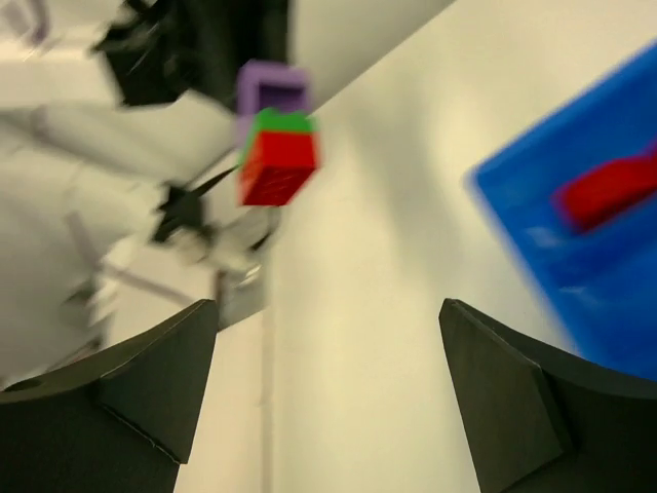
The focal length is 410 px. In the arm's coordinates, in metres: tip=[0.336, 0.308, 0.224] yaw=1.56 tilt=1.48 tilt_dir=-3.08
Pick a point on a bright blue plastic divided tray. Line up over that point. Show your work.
Bright blue plastic divided tray: pixel (596, 276)
Where the gripper would land: (530, 415)
Error right in the picture ≈ 0.077 m
Error up in the picture ≈ 0.088 m
Picture right, in the arm's axes = (cos(yaw), sin(yaw)) = (cos(1.56), sin(1.56)) = (0.011, 1.000)
Picture up, in the arm's axes = (-sin(yaw), cos(yaw)) = (-1.000, 0.011)
Move = error right · picture right + error up · picture up = 0.077 · (0.011, 1.000) + 0.088 · (-1.000, 0.011) = (-0.087, 0.078) m
New position = tip + move = (0.336, 0.308) + (-0.087, 0.078) = (0.249, 0.386) m
Length of the move = √((-0.087)² + 0.078²) = 0.117 m
Lined up before moving (within 0.02 m)? 0.117 ≥ 0.02, so no
